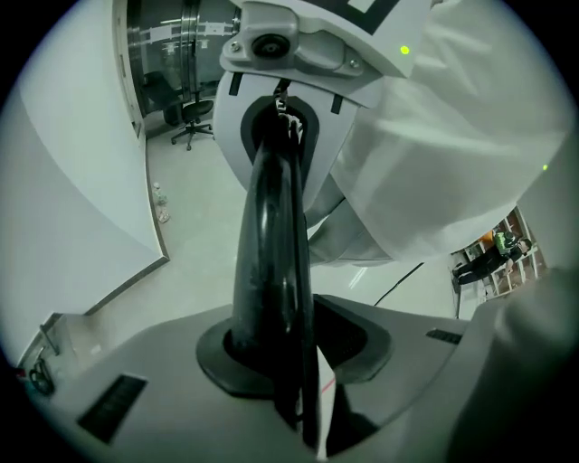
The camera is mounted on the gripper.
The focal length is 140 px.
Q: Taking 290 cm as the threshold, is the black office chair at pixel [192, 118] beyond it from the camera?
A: No.
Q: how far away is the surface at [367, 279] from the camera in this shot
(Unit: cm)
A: Approx. 117 cm.
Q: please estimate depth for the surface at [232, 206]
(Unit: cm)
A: Approx. 117 cm.
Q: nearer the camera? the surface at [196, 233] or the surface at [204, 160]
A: The surface at [196, 233].
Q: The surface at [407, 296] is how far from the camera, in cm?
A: Approx. 117 cm.
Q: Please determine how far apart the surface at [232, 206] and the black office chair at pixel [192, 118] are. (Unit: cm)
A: Approx. 144 cm.
